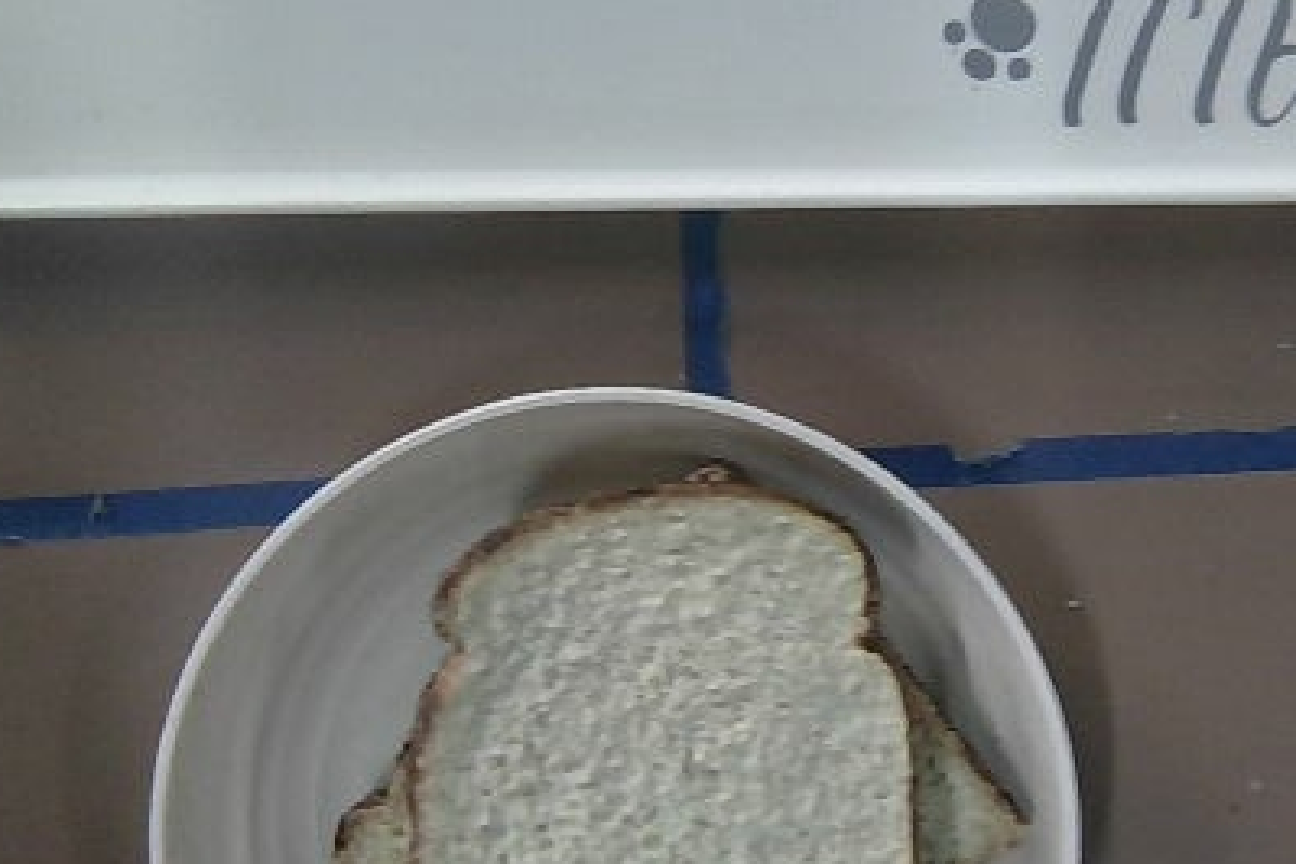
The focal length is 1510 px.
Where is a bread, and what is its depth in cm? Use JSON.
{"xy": [657, 768], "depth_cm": 31.1}
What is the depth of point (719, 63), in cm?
33.2
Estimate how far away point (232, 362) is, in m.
0.340
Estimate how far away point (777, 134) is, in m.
0.334
